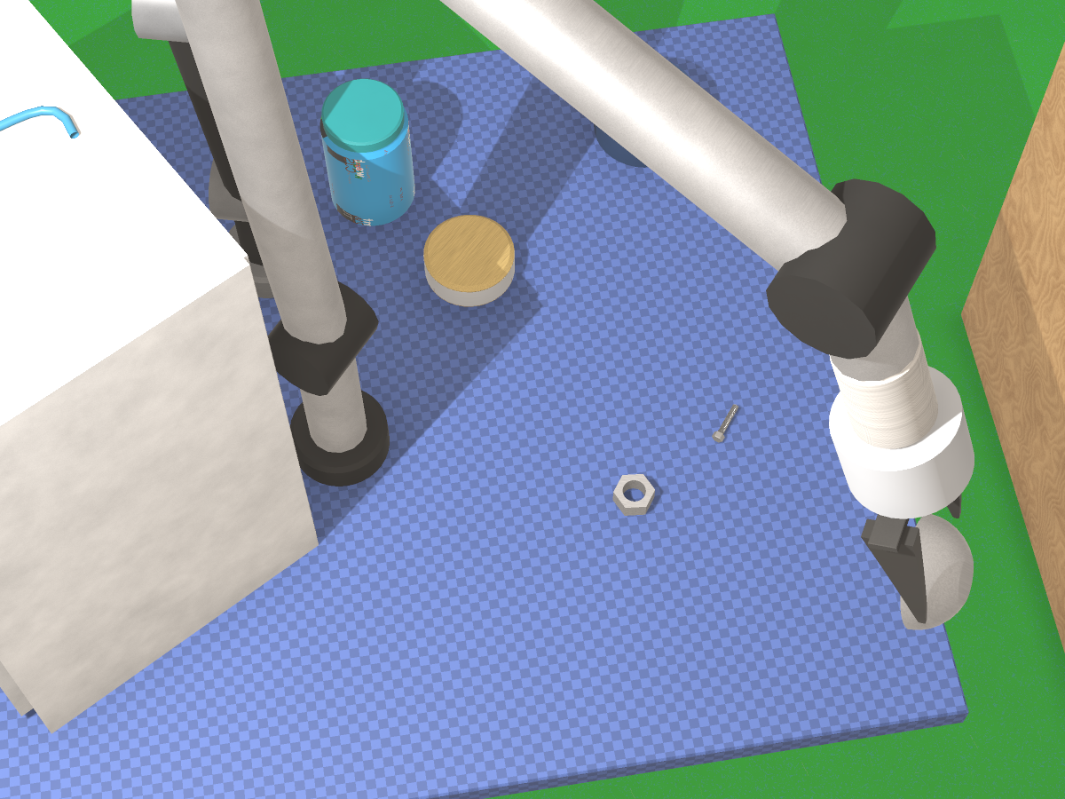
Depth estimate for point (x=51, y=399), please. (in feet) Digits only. 4.1
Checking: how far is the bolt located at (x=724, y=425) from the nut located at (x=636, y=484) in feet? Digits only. 0.3
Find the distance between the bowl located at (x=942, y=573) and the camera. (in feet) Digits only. 4.2
